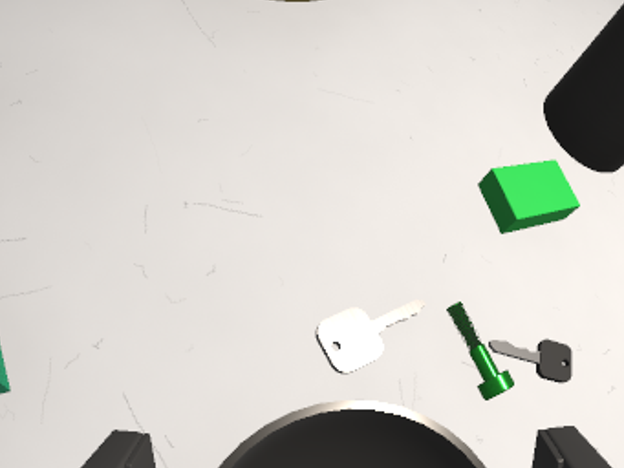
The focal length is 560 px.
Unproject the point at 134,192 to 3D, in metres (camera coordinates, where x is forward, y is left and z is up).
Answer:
(0.235, 0.078, 0.018)

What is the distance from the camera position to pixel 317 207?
25.5 centimetres

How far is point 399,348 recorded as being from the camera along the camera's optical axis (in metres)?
0.232

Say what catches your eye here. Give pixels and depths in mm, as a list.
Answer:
- bolt (480,355): 227 mm
- key (357,335): 226 mm

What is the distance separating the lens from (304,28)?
12.20 inches

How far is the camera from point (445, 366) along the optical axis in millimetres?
233

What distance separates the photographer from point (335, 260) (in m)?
0.244

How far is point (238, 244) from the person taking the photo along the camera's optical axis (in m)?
0.237

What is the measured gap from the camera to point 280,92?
28.2 centimetres

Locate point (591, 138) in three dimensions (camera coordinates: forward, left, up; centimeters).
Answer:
(29.9, -16.7, 5.7)

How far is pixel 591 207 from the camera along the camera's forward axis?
302mm
